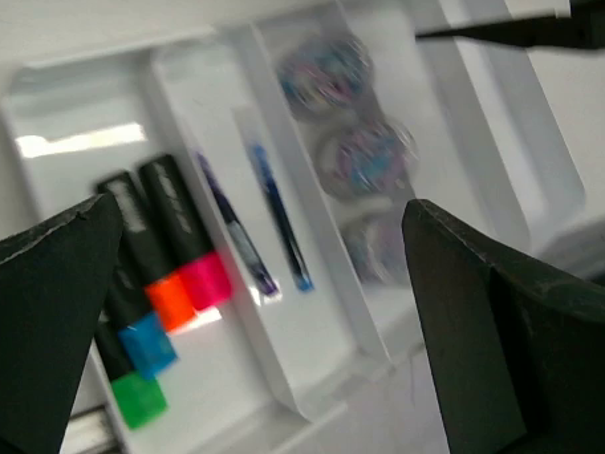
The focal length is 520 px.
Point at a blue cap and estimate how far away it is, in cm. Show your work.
Position in the image: (145, 339)
Endpoints: (136, 323), (161, 370)
Apparent span = sqrt((161 - 136)**2 + (370 - 323)**2) = 53 px
Actual span ~ 3.1 cm
Depth = focal length * actual span / apparent span = 520 * 3.1 / 53 = 30.4 cm
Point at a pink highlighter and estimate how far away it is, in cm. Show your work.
Position in the image: (201, 271)
Endpoints: (150, 161), (216, 304)
Apparent span = sqrt((216 - 150)**2 + (304 - 161)**2) = 157 px
Actual span ~ 10.2 cm
Depth = focal length * actual span / apparent span = 520 * 10.2 / 157 = 33.8 cm
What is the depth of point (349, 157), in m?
0.376
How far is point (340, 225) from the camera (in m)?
0.404
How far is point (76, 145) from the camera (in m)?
0.327
